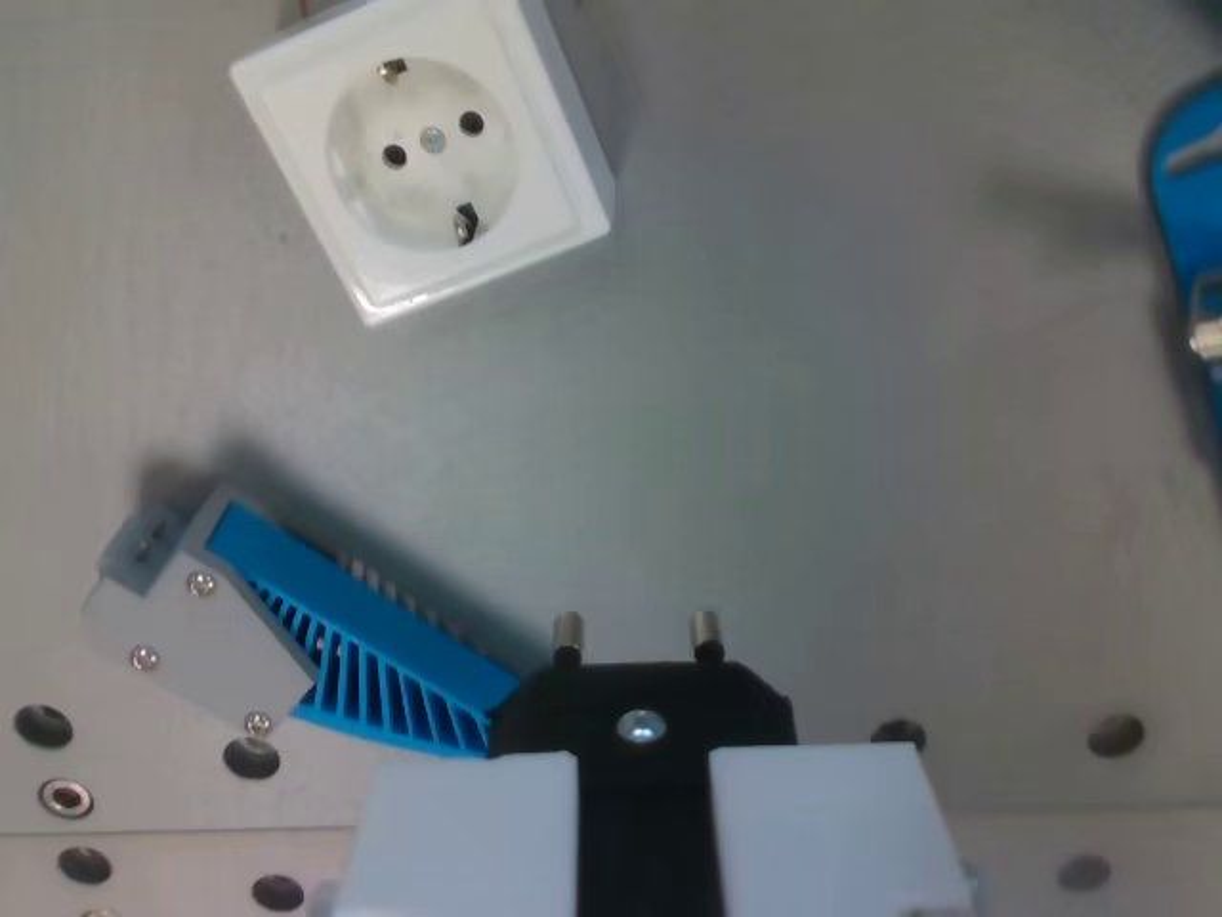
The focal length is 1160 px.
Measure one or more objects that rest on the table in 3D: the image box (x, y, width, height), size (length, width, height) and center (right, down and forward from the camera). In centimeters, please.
blue metal part: [208, 502, 309, 255]; [9.7, 3.3, 3.5]; [-7.6, 5.2, 33.7] cm

